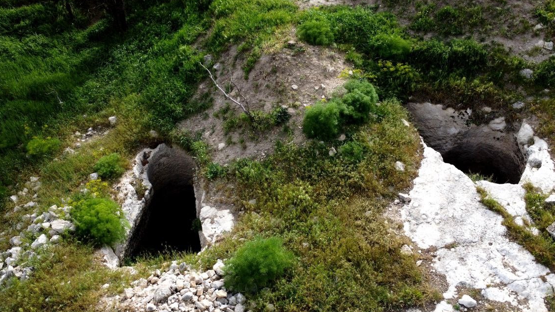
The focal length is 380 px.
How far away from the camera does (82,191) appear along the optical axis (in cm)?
802

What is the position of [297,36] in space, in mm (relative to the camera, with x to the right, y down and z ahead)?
(567, -3273, 10276)

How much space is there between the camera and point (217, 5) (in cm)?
1219

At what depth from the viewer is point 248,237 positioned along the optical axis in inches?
273

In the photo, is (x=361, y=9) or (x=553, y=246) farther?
(x=361, y=9)

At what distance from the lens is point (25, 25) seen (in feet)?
42.6

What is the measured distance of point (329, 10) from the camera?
452 inches

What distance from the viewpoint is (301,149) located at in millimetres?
8127

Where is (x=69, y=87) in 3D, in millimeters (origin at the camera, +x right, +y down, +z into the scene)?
(-5930, -1957, 10914)

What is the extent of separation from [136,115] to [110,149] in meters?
1.20

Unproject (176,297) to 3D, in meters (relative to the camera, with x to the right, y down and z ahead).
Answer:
(-1.60, 2.24, 6.01)

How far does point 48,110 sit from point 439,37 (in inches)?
425

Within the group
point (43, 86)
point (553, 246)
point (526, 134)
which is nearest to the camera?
point (553, 246)

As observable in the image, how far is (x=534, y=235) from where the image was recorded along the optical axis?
6.33 meters

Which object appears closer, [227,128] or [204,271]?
[204,271]

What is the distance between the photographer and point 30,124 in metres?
10.1

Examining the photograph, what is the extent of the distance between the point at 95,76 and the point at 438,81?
9688 mm

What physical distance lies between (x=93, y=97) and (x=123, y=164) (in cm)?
300

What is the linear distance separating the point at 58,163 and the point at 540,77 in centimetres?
1163

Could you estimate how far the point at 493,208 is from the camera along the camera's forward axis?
6897 millimetres

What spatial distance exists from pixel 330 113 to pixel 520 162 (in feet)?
14.9

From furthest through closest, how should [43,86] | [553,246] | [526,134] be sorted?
1. [43,86]
2. [526,134]
3. [553,246]

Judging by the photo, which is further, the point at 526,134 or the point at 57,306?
the point at 526,134
